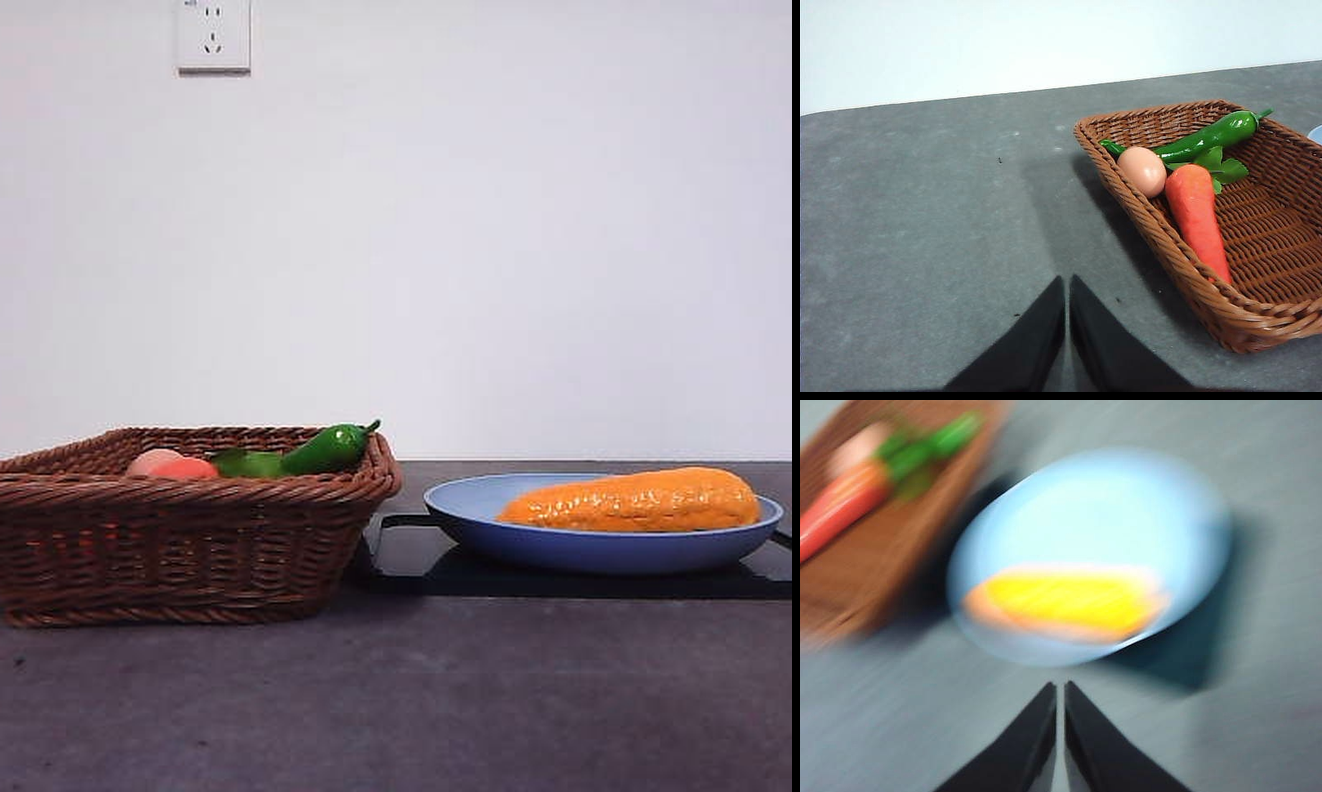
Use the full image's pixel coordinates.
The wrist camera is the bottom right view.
How far back from the lens is the corn at (1066, 602)?
(1) 11.3 inches
(2) 3.3 inches
(3) 6.1 inches
Answer: 1
What distance separates the spot at (1241, 409) from the camera?
(1) 30.8 inches
(2) 17.3 inches
(3) 9.7 inches
(4) 5.4 inches
Answer: 2
Camera-to-spot at (1101, 509) range?
(1) 8.4 inches
(2) 4.8 inches
(3) 14.9 inches
Answer: 3
